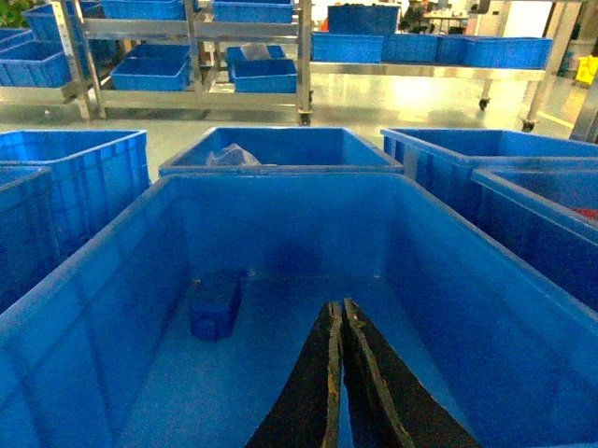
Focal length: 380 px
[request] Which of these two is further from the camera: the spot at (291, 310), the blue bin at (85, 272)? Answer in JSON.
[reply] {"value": "spot at (291, 310)"}
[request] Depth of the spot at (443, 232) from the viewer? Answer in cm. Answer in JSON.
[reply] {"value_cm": 36.8}
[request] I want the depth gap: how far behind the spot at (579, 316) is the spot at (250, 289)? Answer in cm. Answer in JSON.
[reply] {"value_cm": 31.6}
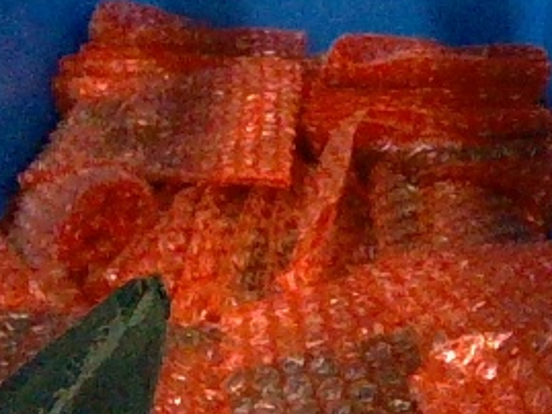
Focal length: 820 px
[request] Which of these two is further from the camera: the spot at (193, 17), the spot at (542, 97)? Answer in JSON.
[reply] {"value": "spot at (193, 17)"}
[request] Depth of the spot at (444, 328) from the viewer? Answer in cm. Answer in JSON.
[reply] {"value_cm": 27.5}
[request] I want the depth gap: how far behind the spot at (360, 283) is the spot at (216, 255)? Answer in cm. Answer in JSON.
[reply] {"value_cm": 5.1}
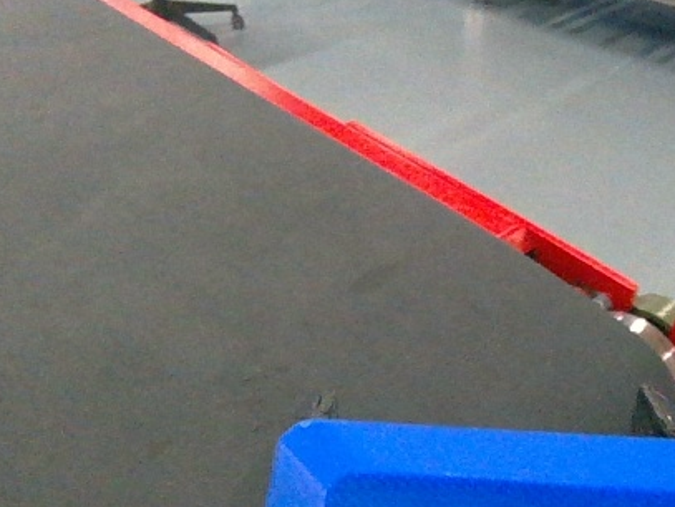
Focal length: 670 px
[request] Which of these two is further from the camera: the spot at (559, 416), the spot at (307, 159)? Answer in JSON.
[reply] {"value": "spot at (307, 159)"}
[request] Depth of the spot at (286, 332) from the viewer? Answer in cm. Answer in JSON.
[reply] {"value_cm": 44.3}
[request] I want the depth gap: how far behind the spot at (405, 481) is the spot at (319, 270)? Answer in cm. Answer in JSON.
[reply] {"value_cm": 43.0}
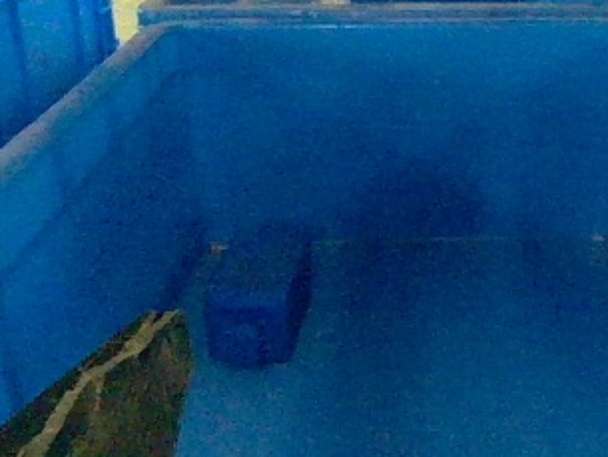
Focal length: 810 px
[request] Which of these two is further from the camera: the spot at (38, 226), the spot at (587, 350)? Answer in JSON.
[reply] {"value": "spot at (587, 350)"}
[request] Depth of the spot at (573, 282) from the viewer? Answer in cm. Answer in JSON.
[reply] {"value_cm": 49.7}
